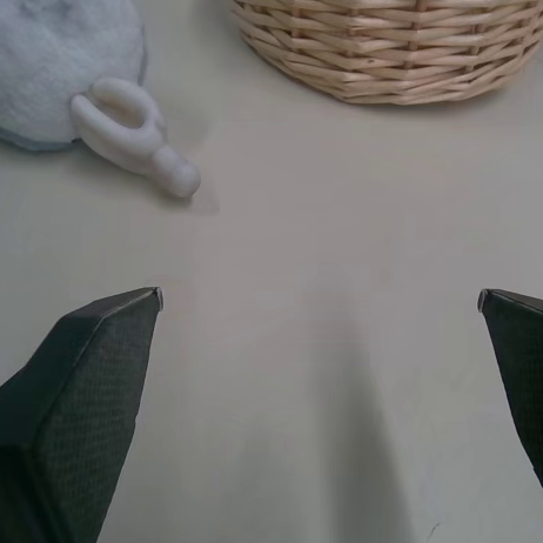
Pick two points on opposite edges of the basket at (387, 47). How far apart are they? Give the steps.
Physical size: about 16.5 cm
Edges: (252, 47), (536, 47)
Size in pixels = 536 - 252 = 284 px
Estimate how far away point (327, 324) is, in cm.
15.7
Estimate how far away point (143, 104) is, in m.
0.177
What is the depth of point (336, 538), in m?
0.115
